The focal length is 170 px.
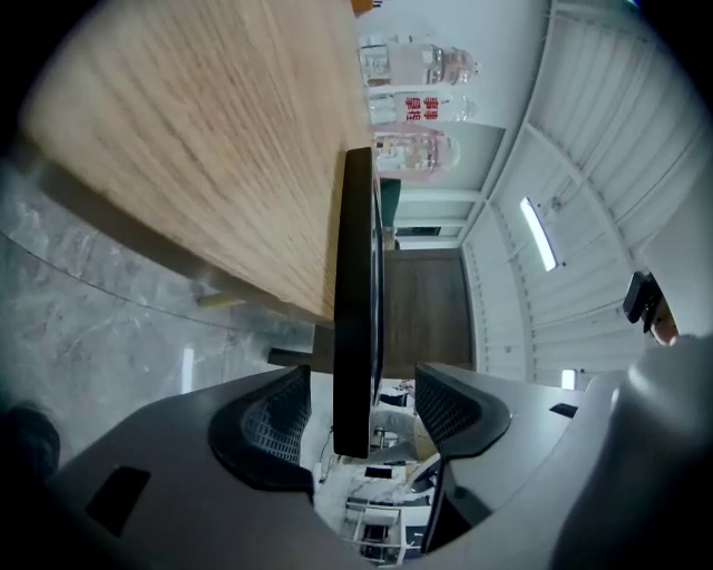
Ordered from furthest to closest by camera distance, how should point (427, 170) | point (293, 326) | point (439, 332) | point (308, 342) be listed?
1. point (308, 342)
2. point (293, 326)
3. point (439, 332)
4. point (427, 170)

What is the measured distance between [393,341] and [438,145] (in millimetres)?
544

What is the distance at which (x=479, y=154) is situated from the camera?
230.8 centimetres

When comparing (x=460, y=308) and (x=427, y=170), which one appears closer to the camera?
(x=427, y=170)

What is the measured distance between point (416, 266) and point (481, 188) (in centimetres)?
407.8

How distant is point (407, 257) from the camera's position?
2.023ft

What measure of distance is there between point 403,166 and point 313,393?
1.211 m

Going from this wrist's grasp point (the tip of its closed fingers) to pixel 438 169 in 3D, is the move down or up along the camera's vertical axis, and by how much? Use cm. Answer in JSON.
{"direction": "up", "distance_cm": 30.3}

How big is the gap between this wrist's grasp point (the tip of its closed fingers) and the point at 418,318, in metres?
0.473

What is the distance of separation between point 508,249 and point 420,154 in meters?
3.603

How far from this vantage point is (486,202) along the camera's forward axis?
3.107 metres

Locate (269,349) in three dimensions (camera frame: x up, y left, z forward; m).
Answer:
(-0.266, 0.368, 0.601)

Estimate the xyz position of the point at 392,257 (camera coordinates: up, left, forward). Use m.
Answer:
(0.096, -0.120, 0.627)

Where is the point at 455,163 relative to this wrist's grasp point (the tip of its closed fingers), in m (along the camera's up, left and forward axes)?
(0.317, -0.198, 0.185)

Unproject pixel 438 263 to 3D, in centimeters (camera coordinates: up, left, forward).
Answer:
(7.3, -28.5, 58.7)

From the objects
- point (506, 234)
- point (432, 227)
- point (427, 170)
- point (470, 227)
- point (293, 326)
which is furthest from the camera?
point (432, 227)

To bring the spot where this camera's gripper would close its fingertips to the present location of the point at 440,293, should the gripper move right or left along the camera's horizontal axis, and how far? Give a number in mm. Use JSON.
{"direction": "right", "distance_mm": 268}

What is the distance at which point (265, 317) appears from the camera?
23.51 inches

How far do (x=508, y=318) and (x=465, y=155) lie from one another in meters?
3.328

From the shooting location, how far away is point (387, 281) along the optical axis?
1.973 feet

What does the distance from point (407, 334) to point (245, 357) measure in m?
0.555

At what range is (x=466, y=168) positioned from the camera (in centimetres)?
268.2

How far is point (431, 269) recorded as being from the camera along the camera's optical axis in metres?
0.584

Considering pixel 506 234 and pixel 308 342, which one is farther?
pixel 506 234

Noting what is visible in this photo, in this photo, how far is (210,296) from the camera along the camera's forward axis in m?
0.386

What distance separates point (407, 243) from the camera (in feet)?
16.078

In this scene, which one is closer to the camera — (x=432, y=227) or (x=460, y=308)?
(x=460, y=308)
